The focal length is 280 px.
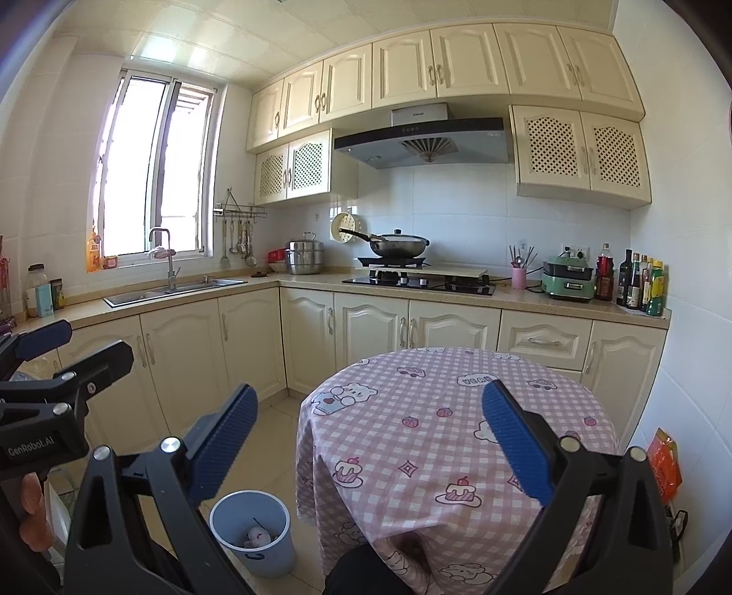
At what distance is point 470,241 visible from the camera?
160.6 centimetres

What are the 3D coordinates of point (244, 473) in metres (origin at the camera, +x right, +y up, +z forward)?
(-0.579, -0.782, 1.054)

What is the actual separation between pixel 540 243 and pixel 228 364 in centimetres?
187.4

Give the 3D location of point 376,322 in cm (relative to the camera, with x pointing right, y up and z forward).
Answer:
(3.5, -8.1, 135.9)

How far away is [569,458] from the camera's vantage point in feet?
0.190

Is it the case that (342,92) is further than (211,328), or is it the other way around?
(342,92)

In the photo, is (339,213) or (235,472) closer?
(235,472)

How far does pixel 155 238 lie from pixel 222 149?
0.820 metres

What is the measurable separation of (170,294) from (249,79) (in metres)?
1.771

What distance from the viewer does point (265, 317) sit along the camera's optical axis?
1.563m

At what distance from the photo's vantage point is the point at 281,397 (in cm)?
173.1

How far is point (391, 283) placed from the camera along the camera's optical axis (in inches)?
57.36

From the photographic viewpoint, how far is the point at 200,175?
1.679m

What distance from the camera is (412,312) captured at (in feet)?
4.127

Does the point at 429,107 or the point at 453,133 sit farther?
the point at 429,107

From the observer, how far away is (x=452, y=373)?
1.993 feet

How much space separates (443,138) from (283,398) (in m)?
1.827
